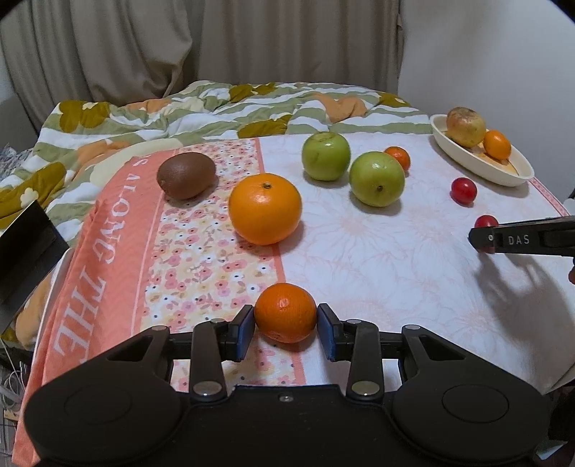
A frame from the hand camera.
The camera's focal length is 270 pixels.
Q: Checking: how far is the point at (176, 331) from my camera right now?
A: About 16.5 cm.
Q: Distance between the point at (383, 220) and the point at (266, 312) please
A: About 15.3 cm.
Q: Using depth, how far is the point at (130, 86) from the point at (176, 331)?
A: About 135.7 cm.
